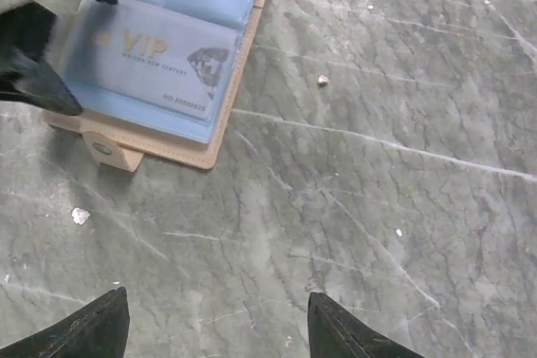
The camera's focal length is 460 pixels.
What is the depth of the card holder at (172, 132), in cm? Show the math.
Physical size ~ 10.3 cm
Opposite edges: (71, 33), (237, 85)
Size in the image = sqrt((237 - 71)**2 + (85 - 33)**2) = 174 px
Distance from the camera = focal length * physical size / size in the image = 460 * 10.3 / 174 = 27.2 cm
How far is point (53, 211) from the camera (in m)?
0.264
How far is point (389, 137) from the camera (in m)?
0.264
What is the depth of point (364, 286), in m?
0.258
